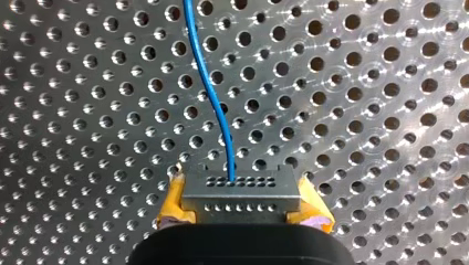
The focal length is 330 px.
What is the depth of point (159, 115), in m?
0.221
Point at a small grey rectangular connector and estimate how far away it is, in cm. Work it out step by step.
Pixel: (254, 199)
Opposite edges: (183, 194), (299, 194)
Span in the image = 299 - 183 = 116 px
Real span ≈ 4.3 cm
Depth = focal length × real span / span in the image = 330 × 4.3 / 116 = 12.2 cm
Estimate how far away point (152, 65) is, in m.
0.209
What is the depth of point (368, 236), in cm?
22.3
